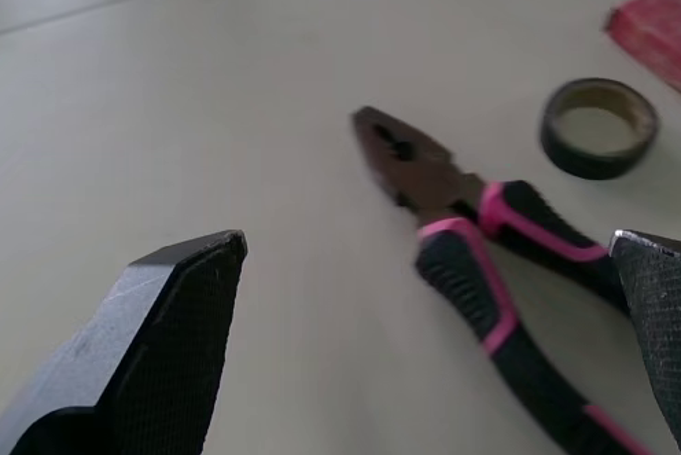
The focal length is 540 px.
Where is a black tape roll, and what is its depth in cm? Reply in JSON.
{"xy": [596, 94], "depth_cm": 20.9}
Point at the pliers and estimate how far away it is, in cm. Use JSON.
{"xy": [456, 206], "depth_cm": 17.9}
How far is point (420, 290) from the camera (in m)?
0.168
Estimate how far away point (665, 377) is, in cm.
8.4
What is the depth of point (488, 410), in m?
0.148
